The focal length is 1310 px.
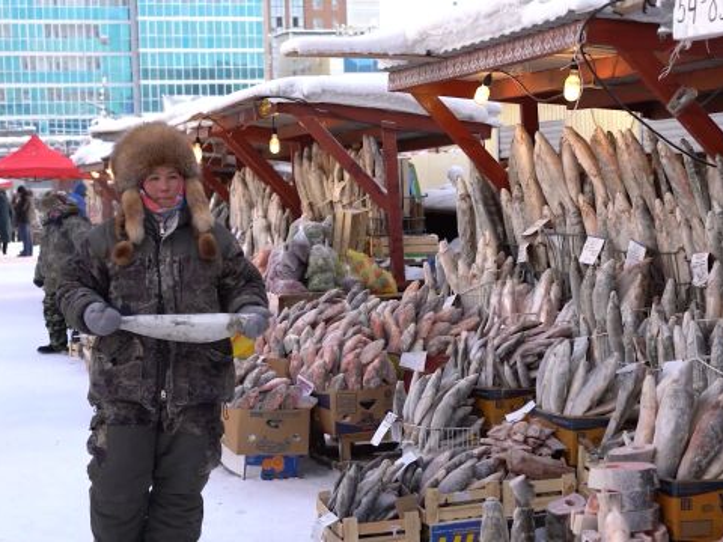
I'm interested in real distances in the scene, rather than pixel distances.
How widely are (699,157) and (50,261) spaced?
676 centimetres

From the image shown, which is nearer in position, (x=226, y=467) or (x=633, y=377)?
(x=633, y=377)

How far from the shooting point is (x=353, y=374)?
255 inches

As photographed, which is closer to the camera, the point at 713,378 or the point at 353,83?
the point at 713,378

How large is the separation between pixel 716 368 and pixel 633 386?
0.31 metres

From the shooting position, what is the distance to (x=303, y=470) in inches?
267

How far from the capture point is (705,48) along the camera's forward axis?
5088mm

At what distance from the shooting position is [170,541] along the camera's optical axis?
168 inches

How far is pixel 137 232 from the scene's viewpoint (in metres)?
4.12

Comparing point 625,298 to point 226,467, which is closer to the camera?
point 625,298

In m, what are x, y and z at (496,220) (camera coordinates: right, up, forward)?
(0.71, 0.27, 6.94)

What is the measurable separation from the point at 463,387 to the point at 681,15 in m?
1.98

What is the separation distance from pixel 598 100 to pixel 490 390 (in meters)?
2.63

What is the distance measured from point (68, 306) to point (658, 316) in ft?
7.40

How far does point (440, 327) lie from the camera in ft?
21.5

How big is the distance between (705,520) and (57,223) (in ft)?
27.0

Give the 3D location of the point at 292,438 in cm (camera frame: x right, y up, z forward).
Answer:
(-34, -83, 652)

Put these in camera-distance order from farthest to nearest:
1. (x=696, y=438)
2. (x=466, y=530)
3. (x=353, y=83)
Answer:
(x=353, y=83)
(x=466, y=530)
(x=696, y=438)

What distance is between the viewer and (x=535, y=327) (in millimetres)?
5771

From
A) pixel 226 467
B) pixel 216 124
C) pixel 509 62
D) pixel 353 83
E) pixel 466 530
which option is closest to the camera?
pixel 466 530

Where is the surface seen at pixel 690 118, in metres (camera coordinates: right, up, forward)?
(1.36, 0.63, 5.42)

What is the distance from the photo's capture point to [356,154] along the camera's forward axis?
32.9 ft

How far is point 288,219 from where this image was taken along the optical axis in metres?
10.9
